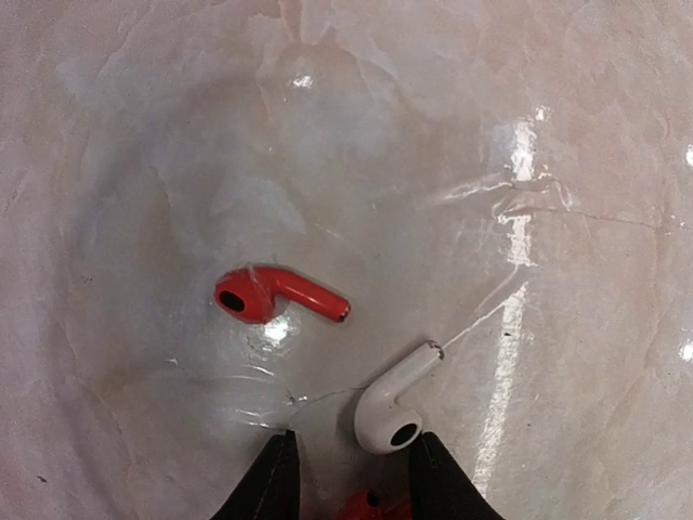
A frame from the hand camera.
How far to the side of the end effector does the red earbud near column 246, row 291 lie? Looks like 2.4 cm left.
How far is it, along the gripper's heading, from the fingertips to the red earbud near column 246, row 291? Still 1.0 cm.
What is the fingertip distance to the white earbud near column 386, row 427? Roughly 1.2 cm.
